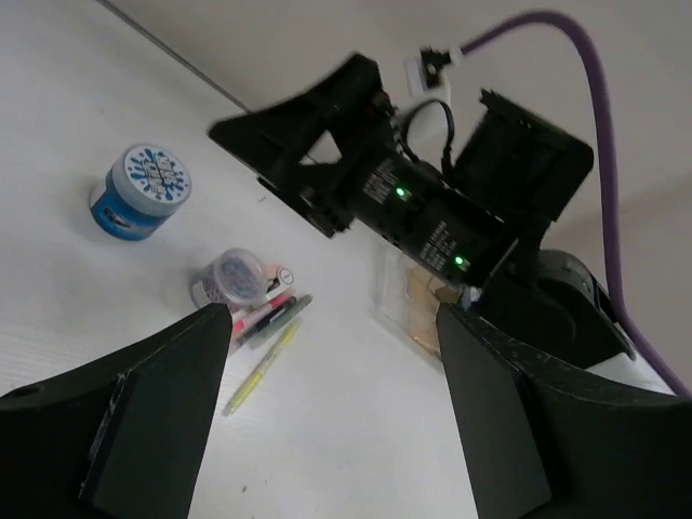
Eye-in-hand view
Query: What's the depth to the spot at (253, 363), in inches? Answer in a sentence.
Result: The range from the camera to the spot at (253, 363) is 17.6 in.
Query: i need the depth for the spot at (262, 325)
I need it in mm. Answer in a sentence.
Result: The spot at (262, 325) sits 469 mm from the camera.
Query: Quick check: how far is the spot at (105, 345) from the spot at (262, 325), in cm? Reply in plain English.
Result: Straight-line distance, the spot at (105, 345) to the spot at (262, 325): 16.2 cm.
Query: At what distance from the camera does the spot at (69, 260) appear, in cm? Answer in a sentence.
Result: The spot at (69, 260) sits 35.1 cm from the camera.
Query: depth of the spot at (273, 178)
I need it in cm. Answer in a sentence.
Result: Seen from the camera, the spot at (273, 178) lies at a depth of 26.3 cm.
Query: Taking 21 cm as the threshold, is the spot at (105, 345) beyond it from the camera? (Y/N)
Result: Y.
